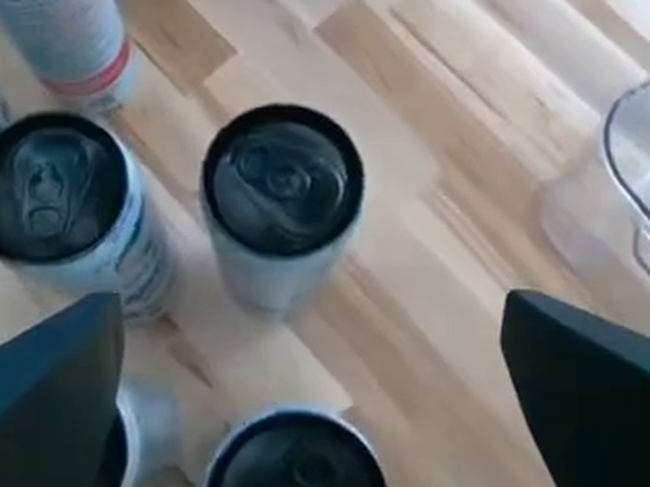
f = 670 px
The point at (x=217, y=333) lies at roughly 36 centimetres from the camera.
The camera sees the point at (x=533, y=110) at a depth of 41 centimetres.
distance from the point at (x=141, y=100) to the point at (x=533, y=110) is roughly 23 centimetres
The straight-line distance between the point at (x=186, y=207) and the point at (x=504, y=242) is 18 centimetres.
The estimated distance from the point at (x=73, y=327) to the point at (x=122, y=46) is 29 centimetres.
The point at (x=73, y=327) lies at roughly 9 centimetres from the camera.
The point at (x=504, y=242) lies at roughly 39 centimetres from the camera.
